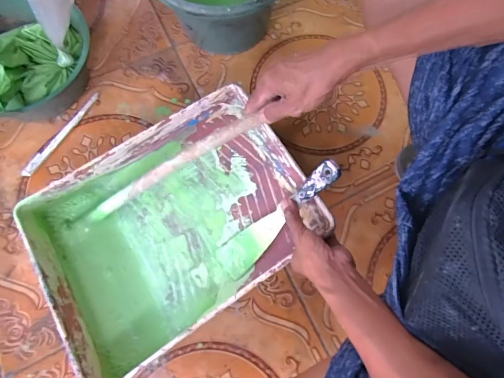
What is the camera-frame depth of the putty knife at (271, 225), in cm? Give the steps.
Opposite edges: (224, 269), (333, 160)
Actual span parallel to the image plane ≈ 20.6 cm
Span in the image = √((333 − 224)² + (269 − 160)²) = 154 px
Focal length ≈ 370 px
Distance from the camera = focal length × actual span / span in the image = 370 × 20.6 / 154 = 49.5 cm
